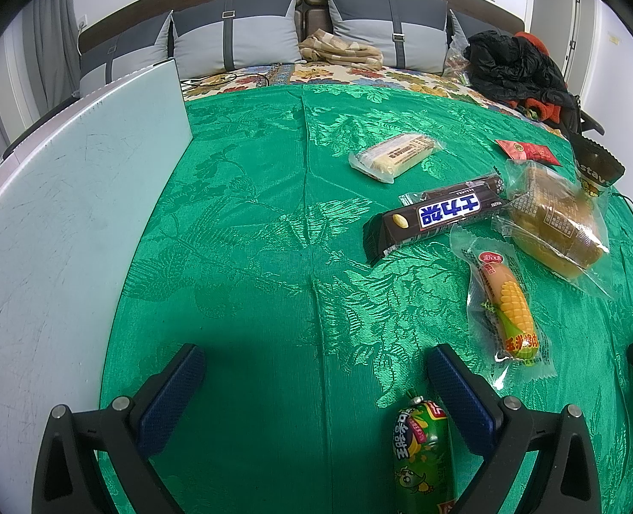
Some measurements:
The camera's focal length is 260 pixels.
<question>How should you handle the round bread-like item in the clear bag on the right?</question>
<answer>Grip it lightly to avoid squashing it</answer>
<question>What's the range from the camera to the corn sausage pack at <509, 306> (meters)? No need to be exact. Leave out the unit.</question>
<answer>0.10</answer>
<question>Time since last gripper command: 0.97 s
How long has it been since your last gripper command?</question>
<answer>It has been 0.97 s since my last gripper command.</answer>
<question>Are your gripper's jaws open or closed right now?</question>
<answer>Open, jaws wide apart</answer>
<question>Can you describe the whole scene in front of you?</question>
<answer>Several packaged snacks are spread over a shiny green patterned cloth, with a pale curved panel along the left side. Grey cushions with dark straps are lined up at the back, near a folded beige cloth and a dark bundle with orange parts. My two dark gripper fingers reach in from the bottom.</answer>
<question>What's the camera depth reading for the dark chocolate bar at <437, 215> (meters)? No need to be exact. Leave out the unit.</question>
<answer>0.14</answer>
